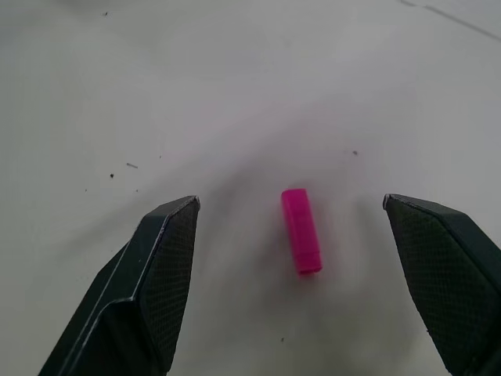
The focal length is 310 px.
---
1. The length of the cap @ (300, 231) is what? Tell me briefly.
Roughly 0.034 meters at its longest.
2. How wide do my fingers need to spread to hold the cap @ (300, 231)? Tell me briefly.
The cap @ (300, 231): about 0.011 meters.
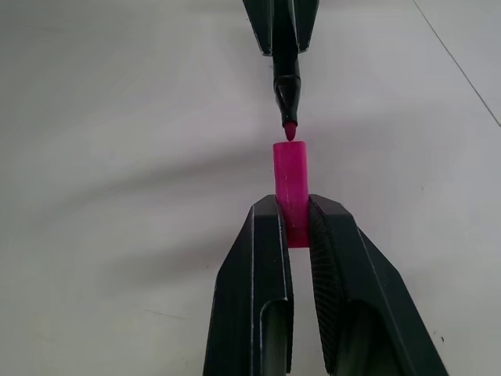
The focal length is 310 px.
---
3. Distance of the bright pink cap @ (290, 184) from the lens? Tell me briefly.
I'd estimate 0.095 meters.
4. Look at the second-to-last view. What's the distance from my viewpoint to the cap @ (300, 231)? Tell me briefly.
That's 0.117 meters.
